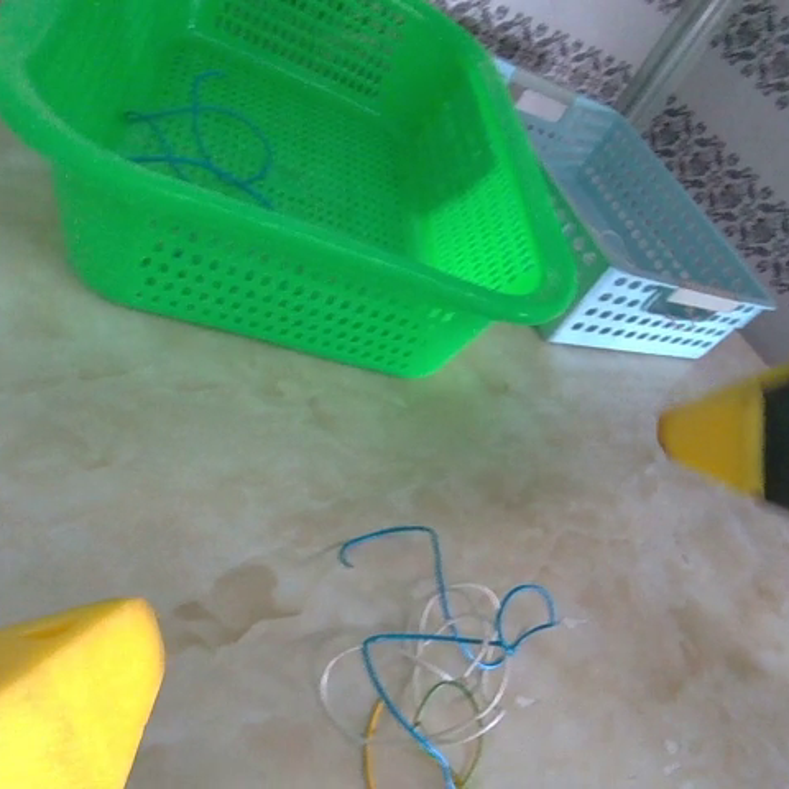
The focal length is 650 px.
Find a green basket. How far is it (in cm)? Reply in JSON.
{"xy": [398, 229], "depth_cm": 46.1}
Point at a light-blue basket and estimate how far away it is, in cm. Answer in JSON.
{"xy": [664, 286], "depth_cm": 44.2}
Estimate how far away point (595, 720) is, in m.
0.290
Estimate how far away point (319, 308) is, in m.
0.297
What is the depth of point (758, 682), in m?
0.359
